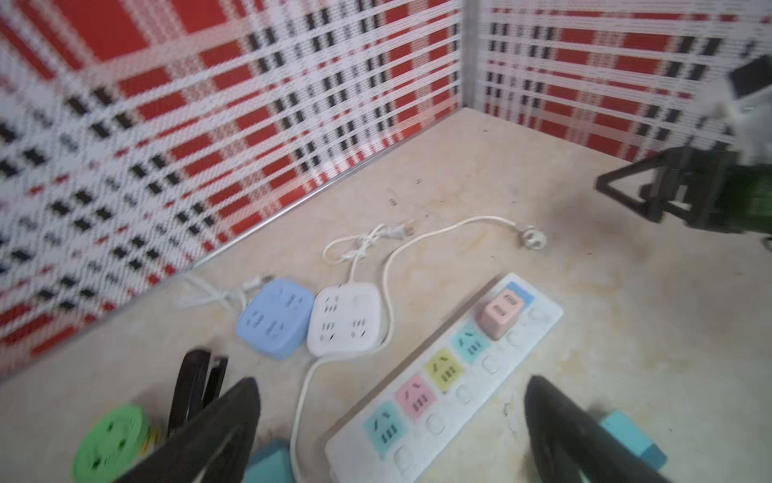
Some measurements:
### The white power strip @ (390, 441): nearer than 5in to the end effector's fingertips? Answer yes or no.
no

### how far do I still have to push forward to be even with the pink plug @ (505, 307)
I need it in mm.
168mm

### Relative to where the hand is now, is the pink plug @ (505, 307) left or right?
right

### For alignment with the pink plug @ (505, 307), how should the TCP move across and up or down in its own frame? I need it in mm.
right 125mm and down 106mm

